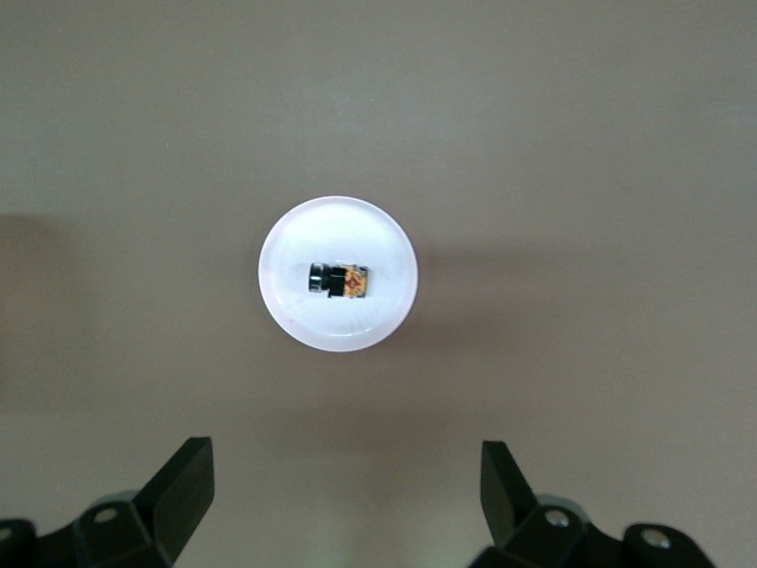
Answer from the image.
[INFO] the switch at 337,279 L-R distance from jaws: Left: 3.6 centimetres
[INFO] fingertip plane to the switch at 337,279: 36.5 centimetres
